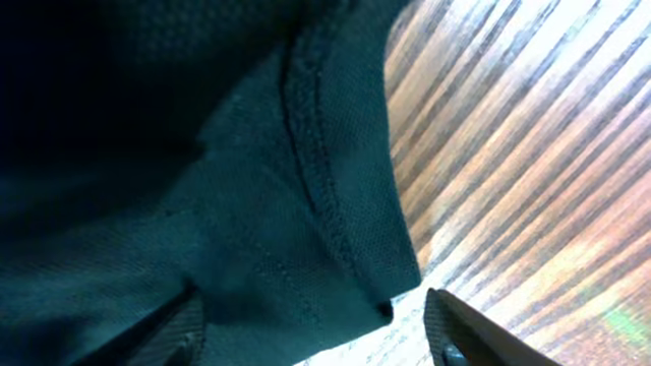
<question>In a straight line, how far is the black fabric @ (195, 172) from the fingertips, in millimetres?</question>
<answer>50 millimetres</answer>
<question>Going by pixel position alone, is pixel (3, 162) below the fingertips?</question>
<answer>no</answer>
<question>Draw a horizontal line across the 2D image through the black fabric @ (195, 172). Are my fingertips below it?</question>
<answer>yes</answer>
